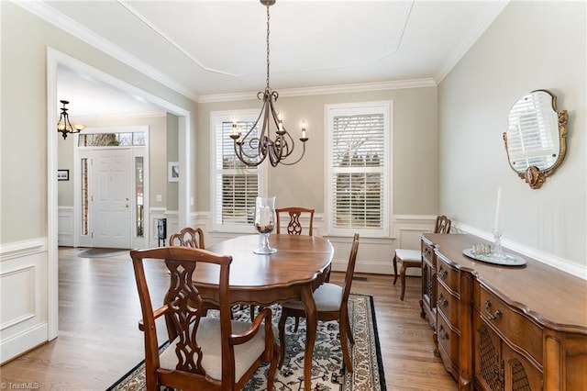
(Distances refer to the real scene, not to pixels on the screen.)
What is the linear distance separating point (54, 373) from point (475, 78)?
422cm

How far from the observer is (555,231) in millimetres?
1601

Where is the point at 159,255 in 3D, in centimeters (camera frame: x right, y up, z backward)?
(-58, -26, -121)

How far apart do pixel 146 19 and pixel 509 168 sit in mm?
3275

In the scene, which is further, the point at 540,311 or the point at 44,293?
the point at 44,293

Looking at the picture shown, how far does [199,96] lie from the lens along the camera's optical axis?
15.3 feet

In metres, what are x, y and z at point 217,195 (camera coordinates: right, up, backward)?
(-1.27, -0.01, -4.70)

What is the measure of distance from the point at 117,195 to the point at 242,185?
3166mm

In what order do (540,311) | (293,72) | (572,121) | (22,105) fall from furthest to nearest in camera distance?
(293,72) > (22,105) > (572,121) > (540,311)

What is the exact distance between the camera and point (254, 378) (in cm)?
189

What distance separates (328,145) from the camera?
423 cm

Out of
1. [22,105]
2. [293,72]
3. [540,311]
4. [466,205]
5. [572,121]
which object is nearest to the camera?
[540,311]

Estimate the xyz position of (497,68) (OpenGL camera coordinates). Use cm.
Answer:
(164, 102, -224)

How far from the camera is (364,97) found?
4.12 metres

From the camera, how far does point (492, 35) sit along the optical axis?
2350mm

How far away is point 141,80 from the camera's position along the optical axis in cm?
346

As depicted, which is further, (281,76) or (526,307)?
(281,76)

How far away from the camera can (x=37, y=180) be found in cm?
231

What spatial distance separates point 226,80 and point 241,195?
5.81 feet

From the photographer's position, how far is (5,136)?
82.6 inches

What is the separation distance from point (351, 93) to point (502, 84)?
87.6 inches

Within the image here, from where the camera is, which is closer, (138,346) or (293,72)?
(138,346)

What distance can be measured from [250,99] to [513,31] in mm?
3385
